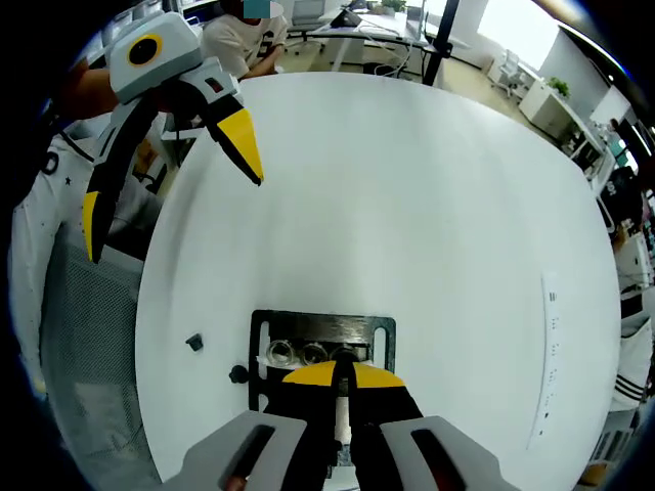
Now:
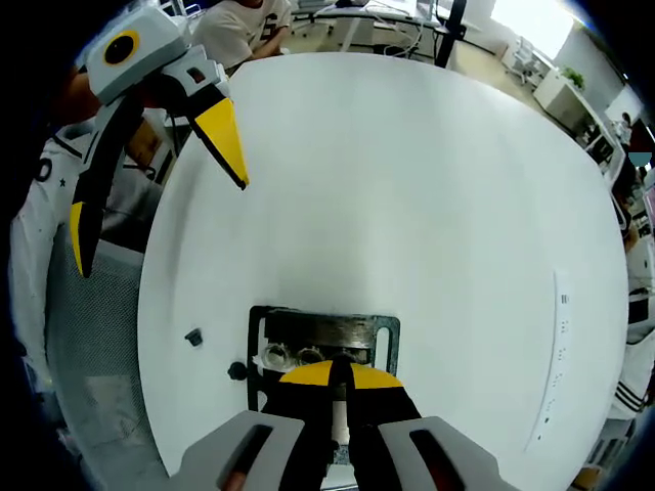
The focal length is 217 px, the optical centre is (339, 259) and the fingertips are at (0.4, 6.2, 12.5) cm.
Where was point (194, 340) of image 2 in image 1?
[195, 345]
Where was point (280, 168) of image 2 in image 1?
[280, 179]
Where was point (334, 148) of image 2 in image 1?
[330, 162]
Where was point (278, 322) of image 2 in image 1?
[280, 323]
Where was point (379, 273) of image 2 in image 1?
[374, 277]
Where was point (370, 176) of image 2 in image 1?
[364, 188]
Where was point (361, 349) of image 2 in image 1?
[361, 345]
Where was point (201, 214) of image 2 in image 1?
[202, 221]
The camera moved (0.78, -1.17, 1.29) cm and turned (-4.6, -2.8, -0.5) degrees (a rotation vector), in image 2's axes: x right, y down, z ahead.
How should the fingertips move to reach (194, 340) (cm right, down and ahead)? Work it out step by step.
In image 1: (195, 345)
Lens distortion: noticeable, but triangulation still works here
Without the rotation = (195, 345) rotated by (4.6, 2.8, 0.5) degrees = (213, 322)
Shift in x = 213 - 194 = 19 px
Pixels from centre = 213 - 339 = -126 px
Depth = (focal length * move right - pixels from centre * move ahead) / shift = (217 * 0.78 - (-126) * 1.29) / 19 = (169.26 - (-162.54)) / 19 = 331.8 / 19 = 17.5 cm
Right of the camera: about -14.8 cm
Down from the camera: about 8.3 cm
From the fingertips = (right, down, depth) - fingertips = (-14.8, 8.3, 17.5) - (0.4, 6.2, 12.5) = (-15.2, 2.1, 5.0) cm
Between the fingers? no
